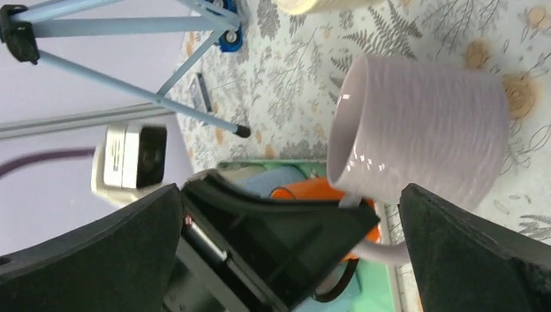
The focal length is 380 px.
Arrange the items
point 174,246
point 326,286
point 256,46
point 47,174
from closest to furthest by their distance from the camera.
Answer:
point 174,246, point 326,286, point 256,46, point 47,174

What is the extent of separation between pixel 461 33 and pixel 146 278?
0.851ft

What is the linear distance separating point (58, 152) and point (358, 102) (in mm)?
857

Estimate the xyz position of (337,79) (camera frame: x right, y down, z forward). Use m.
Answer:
(0.066, -0.080, 0.397)

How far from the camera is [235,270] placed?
0.230 meters

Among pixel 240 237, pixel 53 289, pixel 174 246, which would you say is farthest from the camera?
pixel 240 237

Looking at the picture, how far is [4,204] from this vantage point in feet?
2.728

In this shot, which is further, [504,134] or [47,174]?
[47,174]

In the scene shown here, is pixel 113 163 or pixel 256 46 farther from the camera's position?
pixel 256 46

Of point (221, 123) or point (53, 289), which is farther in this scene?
point (221, 123)

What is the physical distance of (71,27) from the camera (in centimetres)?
42.7

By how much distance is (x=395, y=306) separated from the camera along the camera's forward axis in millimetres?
376

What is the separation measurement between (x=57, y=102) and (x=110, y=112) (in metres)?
0.130

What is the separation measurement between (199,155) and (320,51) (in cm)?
53.7

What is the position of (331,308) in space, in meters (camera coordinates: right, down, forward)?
(0.058, 0.157, 0.393)

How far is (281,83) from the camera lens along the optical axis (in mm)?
502

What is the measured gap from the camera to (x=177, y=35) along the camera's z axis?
31.82 inches

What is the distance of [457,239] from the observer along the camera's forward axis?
0.314ft

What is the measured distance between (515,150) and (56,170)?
3.049 ft

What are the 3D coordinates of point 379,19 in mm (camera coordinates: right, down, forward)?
(92, -121, 331)

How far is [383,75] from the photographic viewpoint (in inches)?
8.34

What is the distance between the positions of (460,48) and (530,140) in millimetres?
81

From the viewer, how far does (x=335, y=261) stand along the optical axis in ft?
0.774
